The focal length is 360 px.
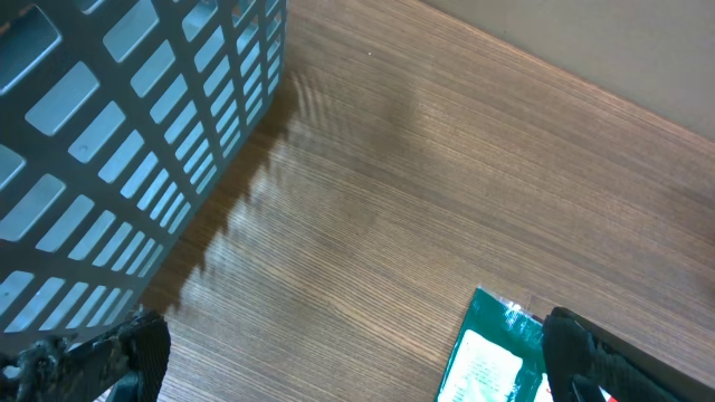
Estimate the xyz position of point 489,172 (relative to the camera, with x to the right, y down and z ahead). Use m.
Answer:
(0.141, -0.031, 0.386)

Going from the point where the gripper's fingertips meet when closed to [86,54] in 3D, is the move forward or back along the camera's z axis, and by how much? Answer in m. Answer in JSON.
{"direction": "forward", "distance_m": 0.029}

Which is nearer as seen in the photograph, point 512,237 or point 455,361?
point 455,361

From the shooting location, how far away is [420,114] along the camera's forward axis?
1.321 ft

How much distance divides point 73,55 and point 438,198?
12.15 inches

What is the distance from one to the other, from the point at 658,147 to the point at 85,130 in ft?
1.781

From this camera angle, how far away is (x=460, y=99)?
1.367 feet

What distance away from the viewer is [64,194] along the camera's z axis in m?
0.146

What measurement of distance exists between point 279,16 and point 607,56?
0.378 metres

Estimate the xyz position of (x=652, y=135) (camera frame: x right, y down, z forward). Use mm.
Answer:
(353, -79, 429)

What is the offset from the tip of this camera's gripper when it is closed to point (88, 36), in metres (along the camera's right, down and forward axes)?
(-0.091, -0.090, 0.027)

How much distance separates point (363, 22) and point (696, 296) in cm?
46.6

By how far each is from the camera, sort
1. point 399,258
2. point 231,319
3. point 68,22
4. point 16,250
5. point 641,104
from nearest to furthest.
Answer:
1. point 68,22
2. point 16,250
3. point 231,319
4. point 399,258
5. point 641,104

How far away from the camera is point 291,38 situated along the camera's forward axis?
0.420 m

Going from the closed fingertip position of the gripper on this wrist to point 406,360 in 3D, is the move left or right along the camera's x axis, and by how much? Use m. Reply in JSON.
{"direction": "right", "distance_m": 0.042}

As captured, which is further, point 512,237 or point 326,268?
point 512,237

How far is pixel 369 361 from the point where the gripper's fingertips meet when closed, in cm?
23.4

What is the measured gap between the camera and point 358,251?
338 mm

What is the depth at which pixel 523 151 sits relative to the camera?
40.1cm

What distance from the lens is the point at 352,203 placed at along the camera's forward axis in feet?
1.165

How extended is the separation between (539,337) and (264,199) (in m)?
0.282

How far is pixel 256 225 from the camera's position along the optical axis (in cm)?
33.6

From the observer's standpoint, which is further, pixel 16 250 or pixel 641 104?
pixel 641 104

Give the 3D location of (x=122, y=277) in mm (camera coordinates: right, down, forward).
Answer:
(-154, 49, 235)

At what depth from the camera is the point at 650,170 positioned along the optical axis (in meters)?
0.411

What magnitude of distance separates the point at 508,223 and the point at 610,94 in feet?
0.773

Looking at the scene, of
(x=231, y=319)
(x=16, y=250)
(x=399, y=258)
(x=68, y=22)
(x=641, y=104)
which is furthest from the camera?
(x=641, y=104)
